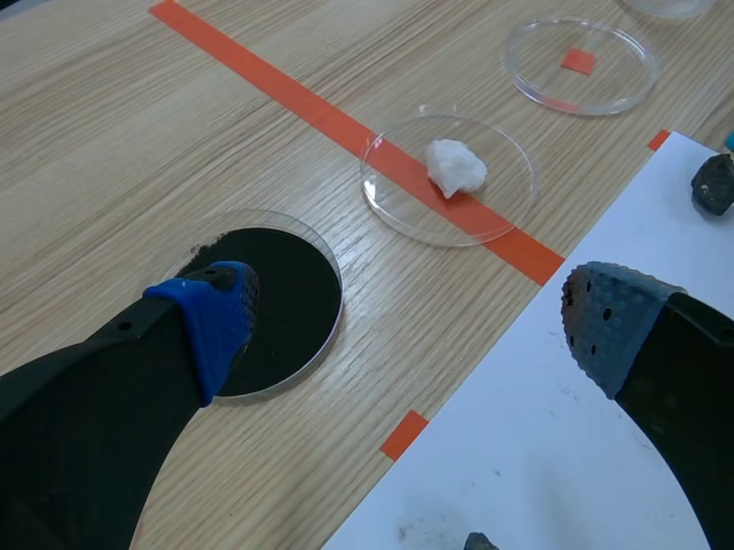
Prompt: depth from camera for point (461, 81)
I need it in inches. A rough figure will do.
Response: I'd say 11 in.

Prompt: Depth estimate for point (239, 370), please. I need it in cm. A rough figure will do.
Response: 18 cm, roughly.

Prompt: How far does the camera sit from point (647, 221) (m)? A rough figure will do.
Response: The camera is 0.22 m from point (647, 221).

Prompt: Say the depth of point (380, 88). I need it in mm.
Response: 268 mm.

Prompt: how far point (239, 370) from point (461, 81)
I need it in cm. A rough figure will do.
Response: It's about 21 cm.

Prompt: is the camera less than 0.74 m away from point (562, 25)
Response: yes

